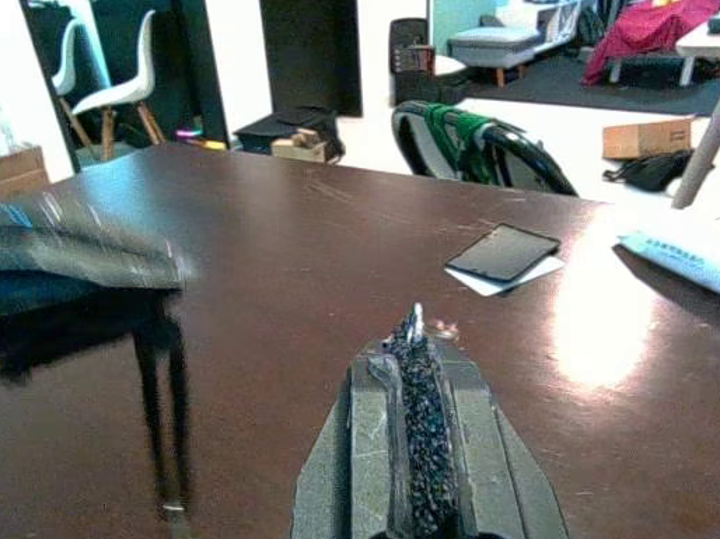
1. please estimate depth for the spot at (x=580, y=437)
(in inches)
Roughly 11.1 inches from the viewpoint.
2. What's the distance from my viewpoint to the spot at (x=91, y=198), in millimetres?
It's about 642 millimetres away.
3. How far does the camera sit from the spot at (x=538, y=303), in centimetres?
I'd estimate 39.7 centimetres.
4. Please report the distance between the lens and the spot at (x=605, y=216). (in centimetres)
It's 51.3 centimetres away.
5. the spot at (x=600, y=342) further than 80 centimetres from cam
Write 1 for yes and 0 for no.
0
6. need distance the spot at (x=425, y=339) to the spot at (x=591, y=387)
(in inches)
roughly 9.8 inches
